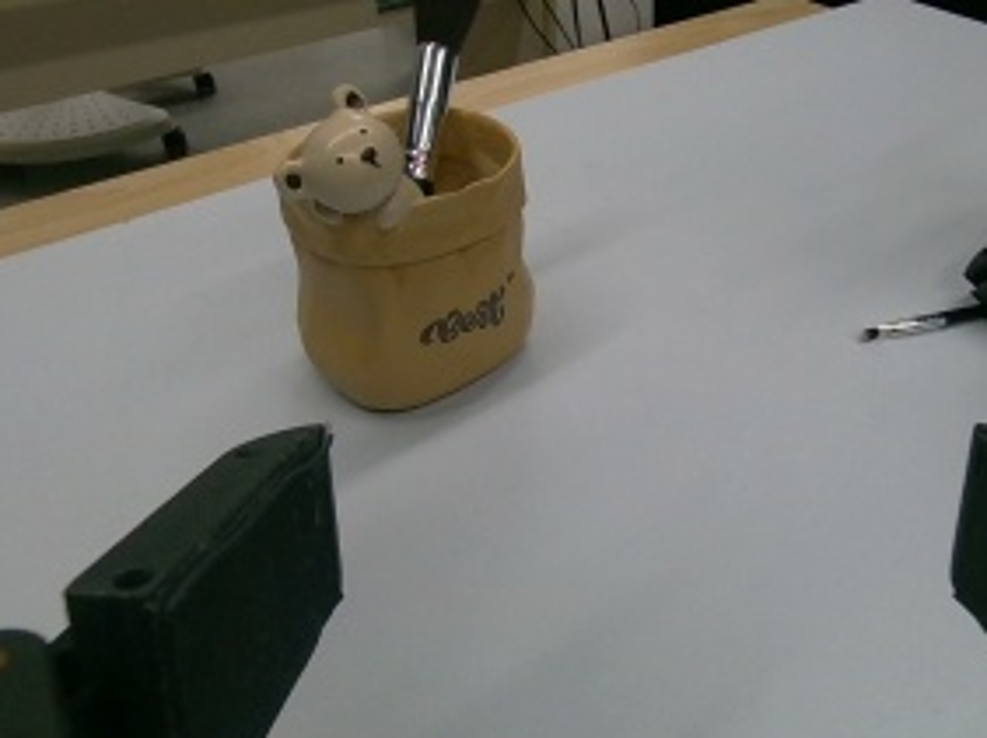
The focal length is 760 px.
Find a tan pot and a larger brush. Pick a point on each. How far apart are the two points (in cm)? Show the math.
Tan pot: at (414, 288), depth ≈ 23.7 cm
Larger brush: at (428, 99), depth ≈ 25.7 cm
Offset across the image ≈ 6.8 cm
Depth offset = 25.7 - 23.7 = 2.0 cm
Distance = √(offset across the image² + depth offset²) = √(6.8² + 2.0²) = 7.1 cm
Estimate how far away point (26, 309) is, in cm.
31.3
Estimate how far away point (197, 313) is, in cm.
31.2
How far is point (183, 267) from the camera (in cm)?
33.5
